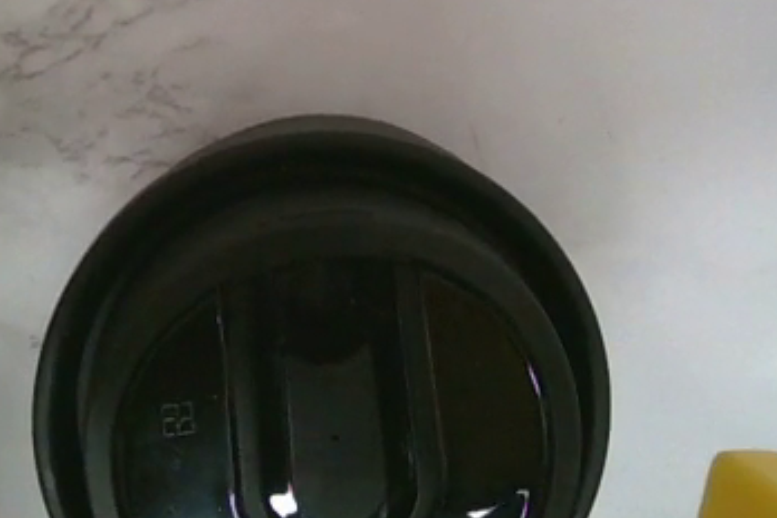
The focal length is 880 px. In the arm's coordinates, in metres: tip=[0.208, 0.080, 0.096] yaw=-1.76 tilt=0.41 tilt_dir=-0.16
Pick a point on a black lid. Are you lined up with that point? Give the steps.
Black lid: pixel (324, 407)
Where the gripper would land: (297, 382)
Error right in the picture ~ 0.004 m
Error up in the picture ~ -0.003 m
Picture right, in the arm's axes = (cos(yaw), sin(yaw)) = (cos(-1.76), sin(-1.76)) = (-0.188, -0.982)
Picture up, in the arm's axes = (-sin(yaw), cos(yaw)) = (0.982, -0.188)
Move = error right * picture right + error up * picture up = 0.004 * (-0.188, -0.982) + (-0.003) * (0.982, -0.188) = (-0.004, -0.003) m
Goal = tip + move = (0.208, 0.080) + (-0.004, -0.003) = (0.204, 0.077) m
Distance to move = sqrt((-0.004)**2 + (-0.003)**2) = 0.005 m
Lined up (within 0.02 m)? 0.005 < 0.02, so yes
